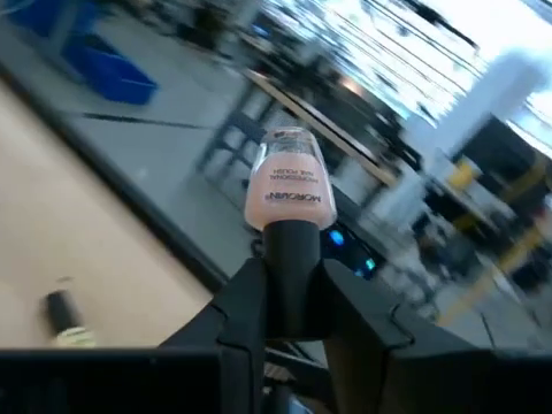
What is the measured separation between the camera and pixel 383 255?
2.370 meters

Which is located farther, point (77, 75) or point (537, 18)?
point (537, 18)

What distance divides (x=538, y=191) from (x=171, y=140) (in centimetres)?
259.3

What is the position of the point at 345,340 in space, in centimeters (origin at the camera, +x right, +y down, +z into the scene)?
(1.4, 2.8, 7.8)

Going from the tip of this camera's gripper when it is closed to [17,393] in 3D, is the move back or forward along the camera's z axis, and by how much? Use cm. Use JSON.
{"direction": "back", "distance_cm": 7.5}

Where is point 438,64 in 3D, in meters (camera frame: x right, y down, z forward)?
(1.456, -1.277, 3.433)

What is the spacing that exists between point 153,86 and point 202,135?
653 millimetres

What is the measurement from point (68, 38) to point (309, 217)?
3.390 meters

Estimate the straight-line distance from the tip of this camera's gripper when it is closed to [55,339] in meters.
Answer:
0.205

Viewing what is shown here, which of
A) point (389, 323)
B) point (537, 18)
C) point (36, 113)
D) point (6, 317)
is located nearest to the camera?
point (389, 323)

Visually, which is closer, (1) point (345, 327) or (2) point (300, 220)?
(1) point (345, 327)

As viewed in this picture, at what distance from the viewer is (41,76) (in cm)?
245.8

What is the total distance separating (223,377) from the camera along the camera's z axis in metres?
0.036

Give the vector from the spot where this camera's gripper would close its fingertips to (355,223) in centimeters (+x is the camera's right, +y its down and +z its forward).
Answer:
(53.4, 9.5, 246.0)

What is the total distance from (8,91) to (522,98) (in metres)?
3.837

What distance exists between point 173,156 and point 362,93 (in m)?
1.974

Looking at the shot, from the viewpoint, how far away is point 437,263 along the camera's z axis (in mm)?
2769

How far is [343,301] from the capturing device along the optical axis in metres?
0.079

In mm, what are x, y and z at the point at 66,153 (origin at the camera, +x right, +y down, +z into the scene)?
(-244, -62, 416)

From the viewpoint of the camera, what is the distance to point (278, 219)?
100 millimetres

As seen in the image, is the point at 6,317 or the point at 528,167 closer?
the point at 6,317

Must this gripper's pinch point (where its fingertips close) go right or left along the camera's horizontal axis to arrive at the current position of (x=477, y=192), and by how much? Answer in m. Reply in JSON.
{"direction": "right", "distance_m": 1.333}

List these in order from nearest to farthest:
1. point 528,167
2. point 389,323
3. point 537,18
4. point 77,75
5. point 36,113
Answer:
1. point 389,323
2. point 36,113
3. point 528,167
4. point 77,75
5. point 537,18

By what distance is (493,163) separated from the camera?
2.476m

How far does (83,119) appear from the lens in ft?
7.763

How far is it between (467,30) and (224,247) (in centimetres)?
284.7

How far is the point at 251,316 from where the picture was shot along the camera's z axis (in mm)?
69
